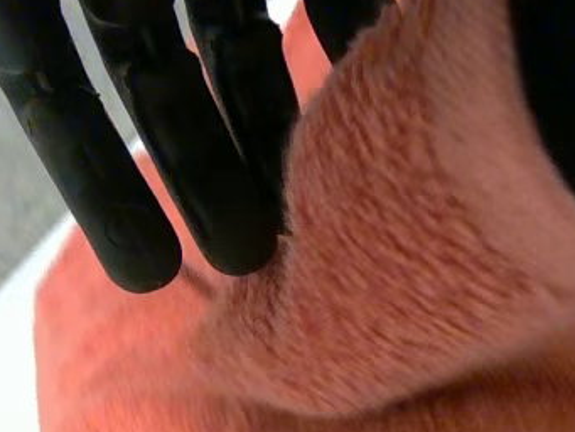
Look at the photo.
how far away is the point at <130, 328> from the point at <4, 429>
Use cm. -> 14.3 centimetres.
The point at <4, 429> — depth? Use cm. -> 35.6 centimetres.
Pick the farther one: the point at <130, 328> or the point at <108, 414>. -> The point at <130, 328>.
If you measured straight from the point at <9, 365> to the point at <171, 311> with a ruler, what would you get? Use cm. -> 22.2 centimetres.
Along the viewing direction, how far away is the point at <9, 365>? Use cm. -> 42.7 centimetres.
